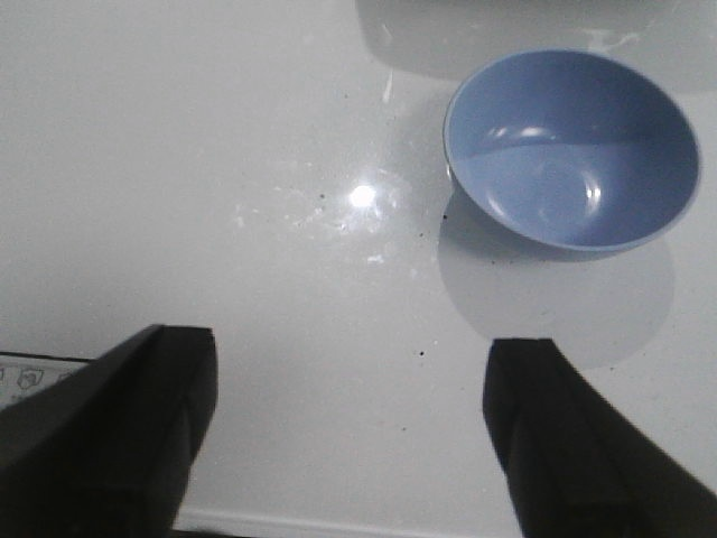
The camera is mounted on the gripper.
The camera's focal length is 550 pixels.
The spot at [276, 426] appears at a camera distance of 28.7 centimeters.
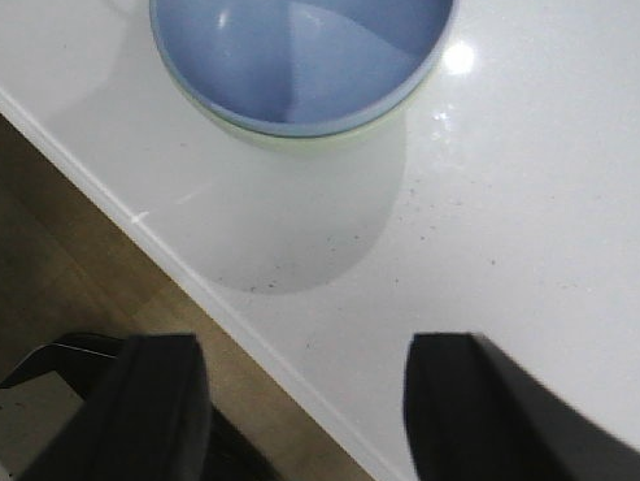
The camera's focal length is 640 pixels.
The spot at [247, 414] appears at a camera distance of 108.2 centimeters.
